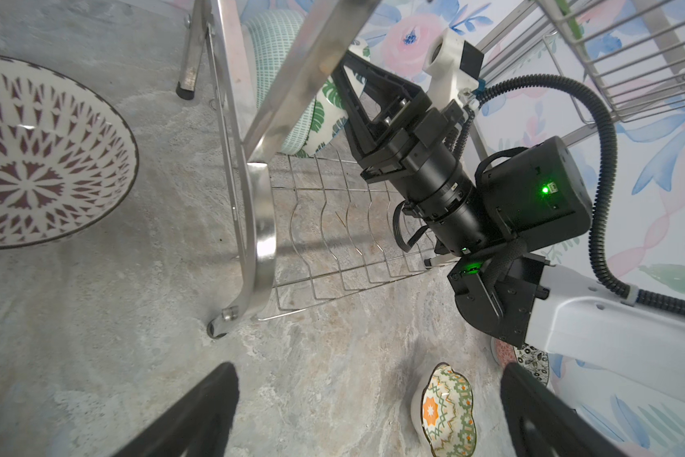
If the brown lattice bowl seen at (62, 145) were shoved to the left across the picture, would it head toward the middle or the edge? Format: JSON
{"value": "the edge"}
Pulling the brown lattice bowl seen at (62, 145) to centre it in the picture: is the trailing edge its left or right side? Format: JSON
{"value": "left"}
